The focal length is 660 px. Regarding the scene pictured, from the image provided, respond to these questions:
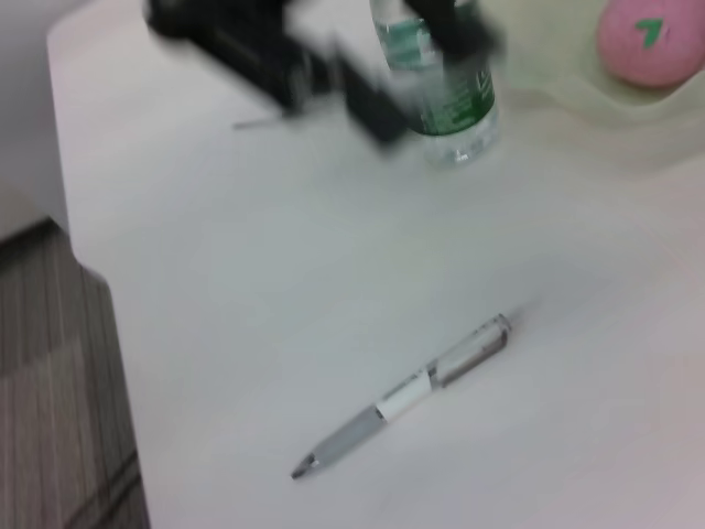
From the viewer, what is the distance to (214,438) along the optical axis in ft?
1.245

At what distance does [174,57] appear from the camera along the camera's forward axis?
0.637 metres

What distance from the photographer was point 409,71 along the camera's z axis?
390 millimetres

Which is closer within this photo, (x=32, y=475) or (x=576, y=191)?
(x=576, y=191)

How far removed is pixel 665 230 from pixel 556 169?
0.078 metres

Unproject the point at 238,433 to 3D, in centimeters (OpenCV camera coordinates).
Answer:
(-6.8, 9.4, 37.6)

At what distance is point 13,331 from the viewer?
1642 millimetres

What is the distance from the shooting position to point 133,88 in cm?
62.8

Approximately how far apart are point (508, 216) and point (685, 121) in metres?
0.121

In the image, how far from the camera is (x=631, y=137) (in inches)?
16.30

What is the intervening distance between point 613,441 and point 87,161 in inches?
18.71

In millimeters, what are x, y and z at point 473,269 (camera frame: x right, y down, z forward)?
(66, 2, 393)

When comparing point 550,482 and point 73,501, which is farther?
point 73,501

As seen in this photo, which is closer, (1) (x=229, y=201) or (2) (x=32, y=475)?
(1) (x=229, y=201)

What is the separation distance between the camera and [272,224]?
466mm

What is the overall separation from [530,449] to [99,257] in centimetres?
34.3

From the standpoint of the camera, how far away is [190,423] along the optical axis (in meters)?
0.391
